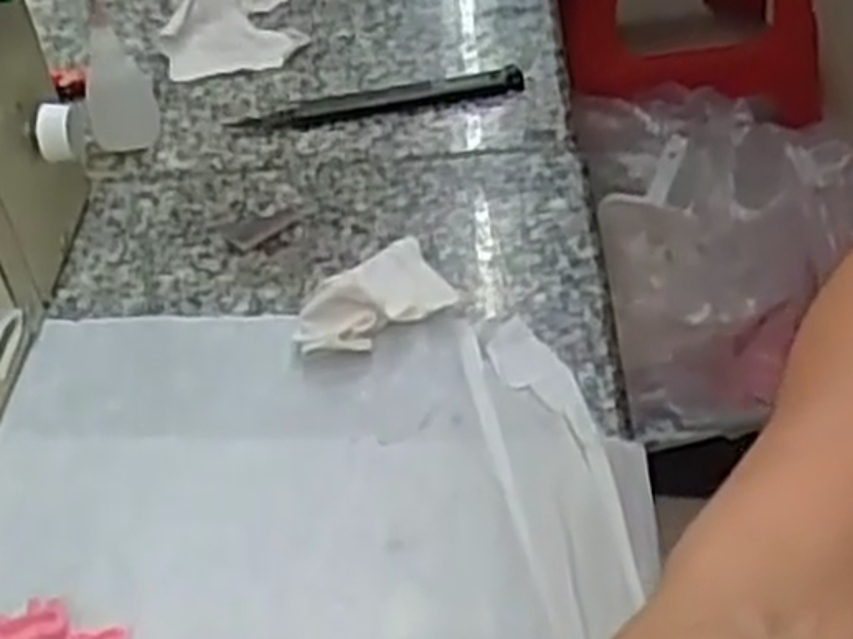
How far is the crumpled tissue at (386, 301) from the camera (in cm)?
54.0
